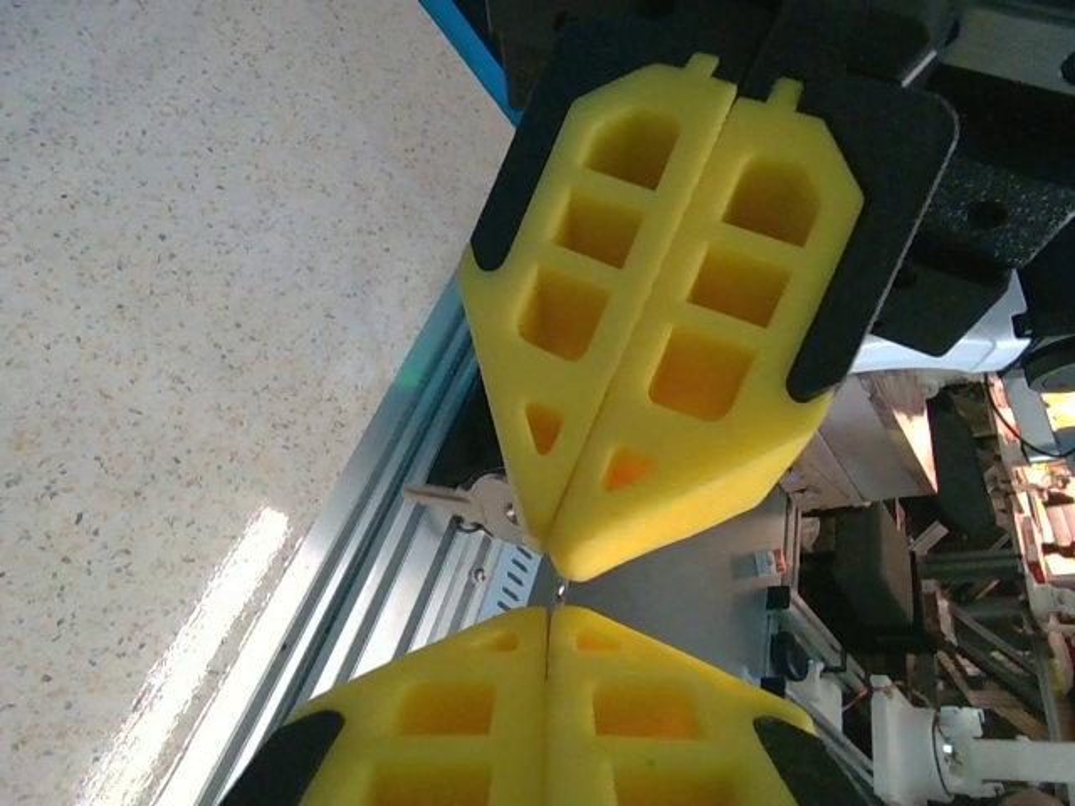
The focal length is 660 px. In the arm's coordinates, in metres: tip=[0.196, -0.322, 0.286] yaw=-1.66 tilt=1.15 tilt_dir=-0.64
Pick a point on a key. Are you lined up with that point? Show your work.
Key: at (457, 497)
Going straight down, the gripper lands at: (35, 666)
Offset right in the image ~ 0.204 m
Offset up in the image ~ 0.111 m
Image right, in the arm's axes = (cos(yaw), sin(yaw)) = (cos(-1.66), sin(-1.66)) = (-0.089, -0.996)
Image up, in the arm's axes = (-sin(yaw), cos(yaw)) = (0.996, -0.089)
Move = offset right * image right + offset up * image up = 0.204 * (-0.089, -0.996) + 0.111 * (0.996, -0.089) = (0.092, -0.213) m
Goal = tip + move = (0.196, -0.322) + (0.092, -0.213) = (0.288, -0.535) m
Distance to move = sqrt(0.092**2 + (-0.213)**2) = 0.232 m
Lined up (within 0.02 m)? 0.232 >= 0.02, so no
